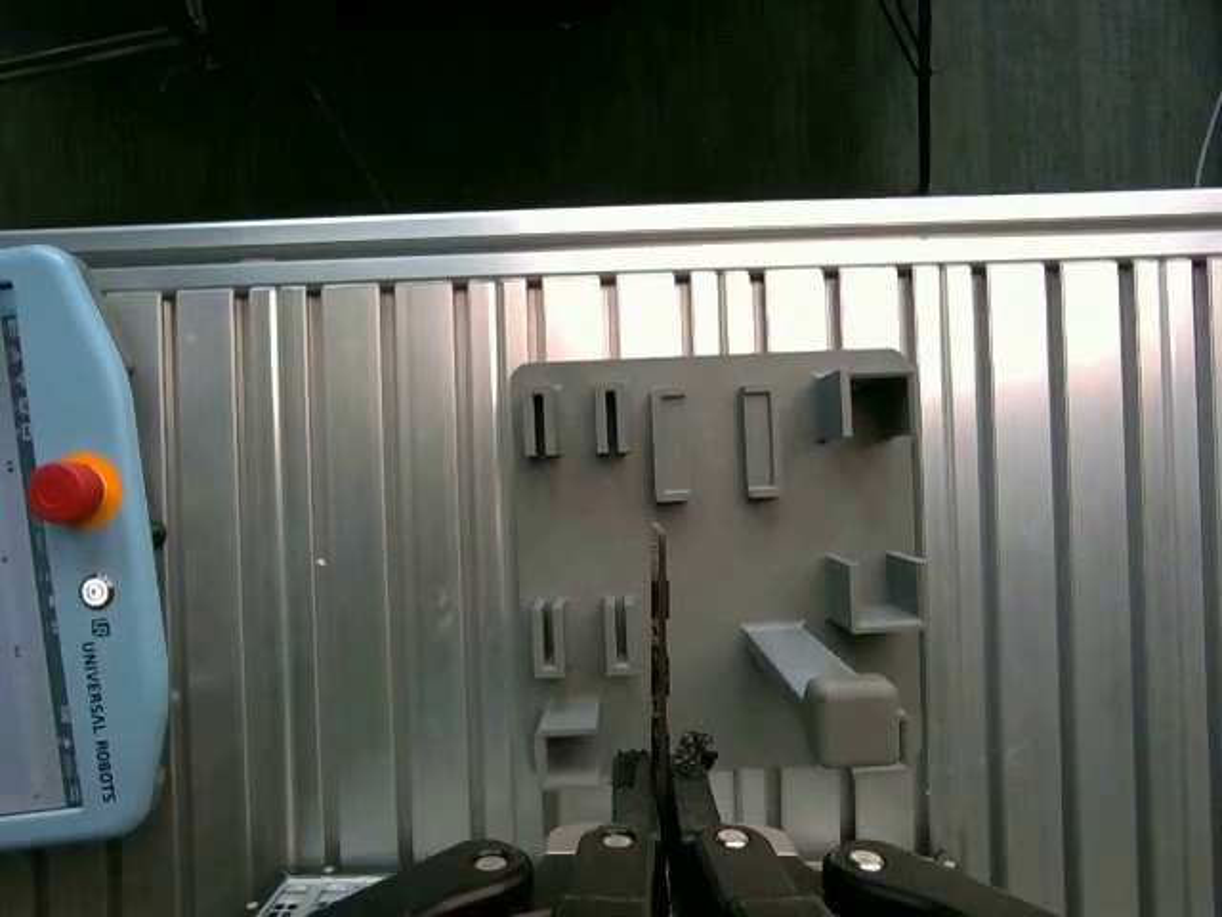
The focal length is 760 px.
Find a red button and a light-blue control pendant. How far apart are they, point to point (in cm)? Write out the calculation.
Red button: at (62, 490), depth ~ 34.5 cm
Light-blue control pendant: at (67, 612), depth ~ 36.4 cm
Offset in the image plane ~ 6.1 cm
Depth offset = 36.4 - 34.5 = 1.9 cm
Straight-line distance = sqrt(offset in the image plane**2 + depth offset**2) = sqrt(6.1**2 + 1.9**2) = 6.4 cm
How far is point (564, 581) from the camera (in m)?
0.40
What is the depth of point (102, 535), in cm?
36.3
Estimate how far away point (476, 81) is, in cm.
121.8
